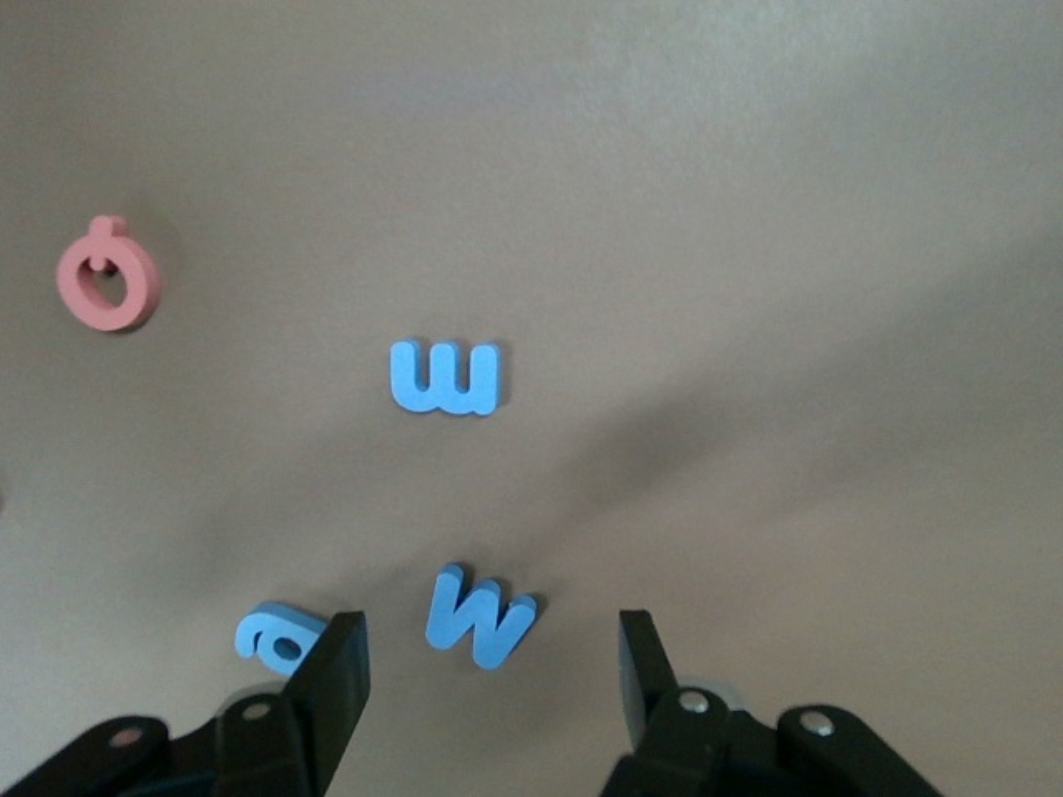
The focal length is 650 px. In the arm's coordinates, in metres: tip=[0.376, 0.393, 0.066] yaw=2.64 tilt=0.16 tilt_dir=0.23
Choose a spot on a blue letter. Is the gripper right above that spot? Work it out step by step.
Blue letter: at (419, 394)
Going straight down, the gripper lands at: (527, 520)
Gap right in the image ~ -0.035 m
Gap up in the image ~ 0.048 m
Image right, in the arm's axes = (cos(yaw), sin(yaw)) = (cos(2.64), sin(2.64)) = (-0.877, 0.481)
Image up, in the arm's axes = (-sin(yaw), cos(yaw)) = (-0.481, -0.877)
Move = gap right * image right + gap up * image up = -0.035 * (-0.877, 0.481) + 0.048 * (-0.481, -0.877) = (0.008, -0.059) m
Goal = tip + move = (0.376, 0.393) + (0.008, -0.059) = (0.384, 0.334) m
Distance to move = sqrt(0.008**2 + (-0.059)**2) = 0.060 m
Lined up (within 0.02 m)? 0.060 >= 0.02, so no
